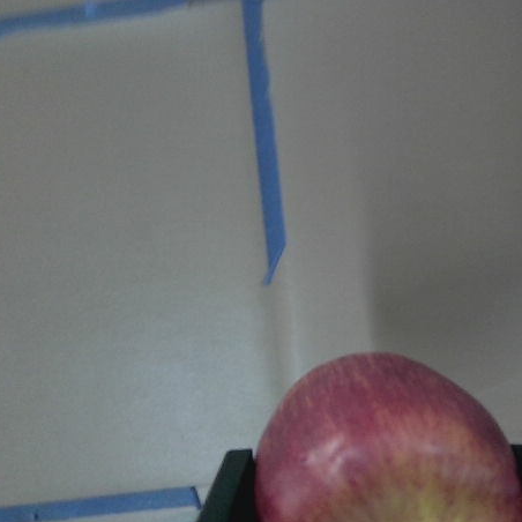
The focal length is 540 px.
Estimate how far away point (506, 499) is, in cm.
12.5
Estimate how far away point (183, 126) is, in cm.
26.8
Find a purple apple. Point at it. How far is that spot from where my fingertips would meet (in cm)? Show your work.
Where the fingertips would meet: pixel (379, 470), depth ≈ 16.0 cm
Purple apple: pixel (379, 460), depth ≈ 12.0 cm
Ahead = object depth - fingertip depth = 12.0 - 16.0 = -4.0 cm
Right of the fingertips ≈ -0.3 cm
Down from the fingertips ≈ -1.7 cm
Straight-line distance = sqrt(ahead^2 + right^2 + down^2) = sqrt((-4.0)^2 + (-0.3)^2 + (-1.7)^2) = 4.4 cm
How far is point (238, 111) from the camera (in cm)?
26.6
